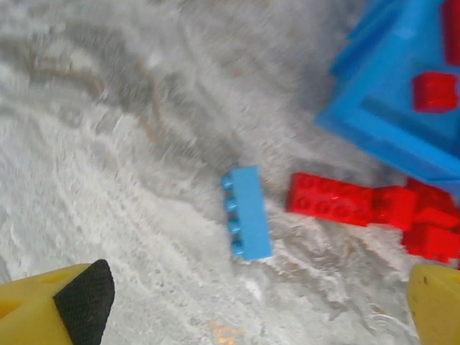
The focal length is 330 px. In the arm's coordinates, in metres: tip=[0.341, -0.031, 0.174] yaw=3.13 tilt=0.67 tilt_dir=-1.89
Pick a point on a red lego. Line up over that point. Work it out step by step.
Red lego: pixel (321, 198)
Where the gripper would land: (208, 244)
Gap right in the picture ≈ 0.084 m
Gap up in the picture ≈ 0.034 m
Picture right, in the arm's axes = (cos(yaw), sin(yaw)) = (cos(3.13), sin(3.13)) = (-1.000, 0.012)
Picture up, in the arm's axes = (-sin(yaw), cos(yaw)) = (-0.012, -1.000)
Move = gap right × picture right + gap up × picture up = 0.084 × (-1.000, 0.012) + 0.034 × (-0.012, -1.000) = (-0.084, -0.033) m
New position = tip + move = (0.341, -0.031) + (-0.084, -0.033) = (0.257, -0.064) m
Length of the move = √((-0.084)² + (-0.033)²) = 0.090 m
Lined up before moving (within 0.02 m)? 0.090 ≥ 0.02, so no
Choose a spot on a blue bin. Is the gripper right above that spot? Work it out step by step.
Blue bin: pixel (459, 150)
Where the gripper would land: (208, 244)
Gap right in the picture ≈ 0.222 m
Gap up in the picture ≈ 0.078 m
Picture right, in the arm's axes = (cos(yaw), sin(yaw)) = (cos(3.13), sin(3.13)) = (-1.000, 0.012)
Picture up, in the arm's axes = (-sin(yaw), cos(yaw)) = (-0.012, -1.000)
Move = gap right × picture right + gap up × picture up = 0.222 × (-1.000, 0.012) + 0.078 × (-0.012, -1.000) = (-0.223, -0.075) m
New position = tip + move = (0.341, -0.031) + (-0.223, -0.075) = (0.118, -0.106) m
Length of the move = √((-0.223)² + (-0.075)²) = 0.235 m
Lined up (within 0.02 m)? 0.235 ≥ 0.02, so no
